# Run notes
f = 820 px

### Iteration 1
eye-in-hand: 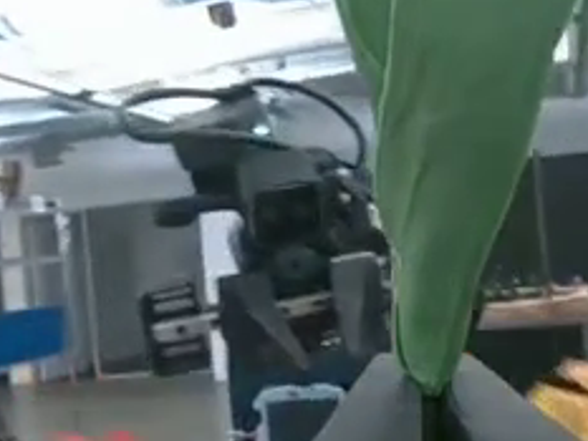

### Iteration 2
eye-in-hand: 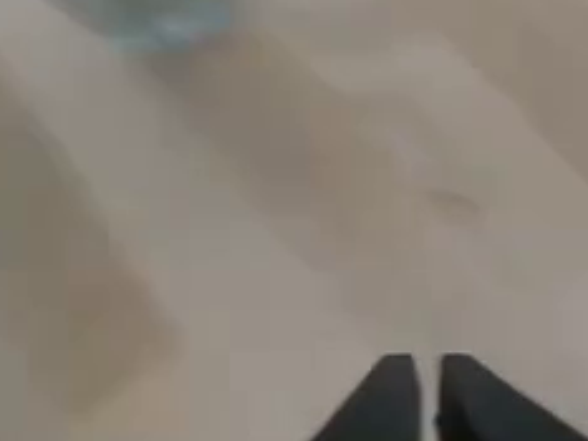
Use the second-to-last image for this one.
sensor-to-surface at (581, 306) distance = 2.6 meters
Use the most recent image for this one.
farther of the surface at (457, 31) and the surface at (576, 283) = The surface at (457, 31)
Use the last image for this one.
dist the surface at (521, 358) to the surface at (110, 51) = 0.2 meters
